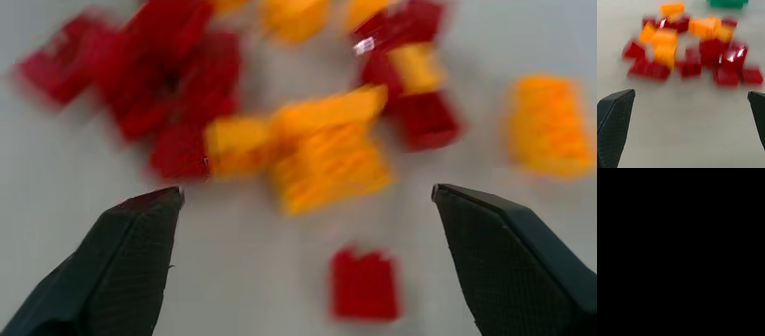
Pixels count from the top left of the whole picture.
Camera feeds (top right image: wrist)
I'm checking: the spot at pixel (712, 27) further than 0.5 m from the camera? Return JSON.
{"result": false}
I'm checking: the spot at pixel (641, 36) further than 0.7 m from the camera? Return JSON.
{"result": false}
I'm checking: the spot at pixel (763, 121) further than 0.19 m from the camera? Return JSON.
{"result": false}
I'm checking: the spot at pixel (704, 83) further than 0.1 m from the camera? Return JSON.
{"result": true}
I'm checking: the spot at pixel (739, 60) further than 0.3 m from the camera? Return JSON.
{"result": false}
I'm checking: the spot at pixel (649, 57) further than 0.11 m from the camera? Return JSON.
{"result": true}
